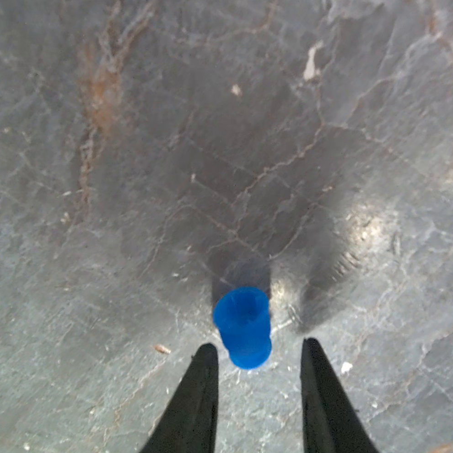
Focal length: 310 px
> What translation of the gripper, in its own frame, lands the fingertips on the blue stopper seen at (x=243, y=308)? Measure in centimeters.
0.5 centimeters left, then 1.5 centimeters up, then 0.8 centimeters forward
